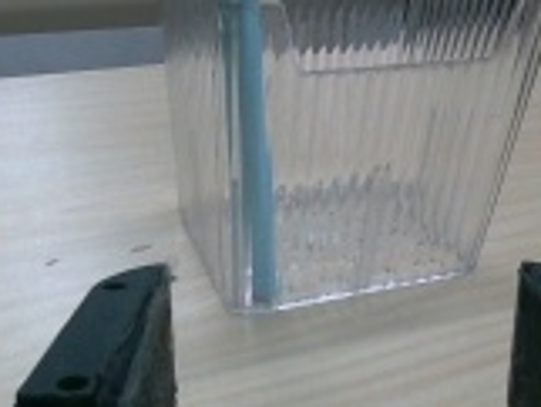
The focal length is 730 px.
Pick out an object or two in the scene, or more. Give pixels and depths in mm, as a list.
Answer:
- light blue stick (243, 99): 203 mm

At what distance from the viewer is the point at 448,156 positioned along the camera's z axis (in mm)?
235

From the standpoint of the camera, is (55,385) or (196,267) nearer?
(55,385)

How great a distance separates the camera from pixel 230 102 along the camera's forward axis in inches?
8.06

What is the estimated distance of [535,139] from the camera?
0.382 m

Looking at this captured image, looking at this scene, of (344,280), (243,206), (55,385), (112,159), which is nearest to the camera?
(55,385)

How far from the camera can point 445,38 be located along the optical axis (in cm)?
28.1

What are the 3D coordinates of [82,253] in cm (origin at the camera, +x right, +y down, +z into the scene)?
(-6.9, 1.9, 27.0)

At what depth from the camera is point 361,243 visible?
243 millimetres

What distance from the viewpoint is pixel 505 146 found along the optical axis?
0.242 metres

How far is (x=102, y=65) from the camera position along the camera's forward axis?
2270mm

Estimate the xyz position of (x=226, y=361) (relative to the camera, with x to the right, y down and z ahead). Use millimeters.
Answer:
(-13, 49, 222)

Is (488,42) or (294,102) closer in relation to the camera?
(294,102)

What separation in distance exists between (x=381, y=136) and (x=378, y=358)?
69 millimetres

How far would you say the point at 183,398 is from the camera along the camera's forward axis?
0.207m

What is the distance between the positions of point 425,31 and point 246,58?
12.0 cm

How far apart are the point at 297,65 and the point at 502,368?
0.371 ft

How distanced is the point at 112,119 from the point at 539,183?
0.213 metres
